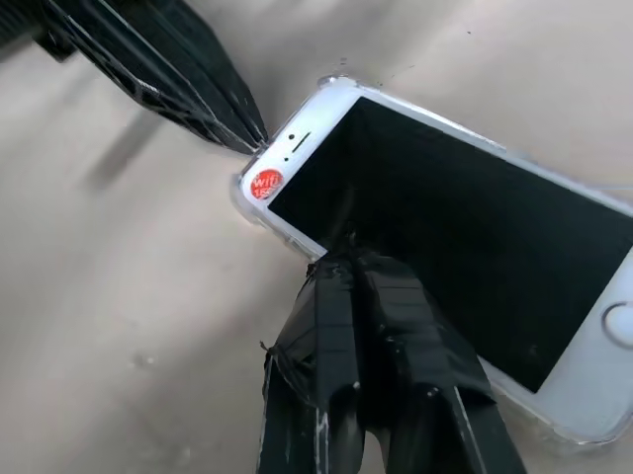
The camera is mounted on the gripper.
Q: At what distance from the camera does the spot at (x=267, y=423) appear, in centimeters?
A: 5.6 cm
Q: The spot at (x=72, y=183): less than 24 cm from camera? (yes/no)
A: yes
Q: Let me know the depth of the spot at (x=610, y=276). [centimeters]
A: 8.6 cm
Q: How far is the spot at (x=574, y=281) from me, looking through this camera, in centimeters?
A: 8.8 cm
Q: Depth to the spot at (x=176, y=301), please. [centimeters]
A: 11.3 cm
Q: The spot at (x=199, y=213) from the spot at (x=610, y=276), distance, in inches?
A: 4.3 in
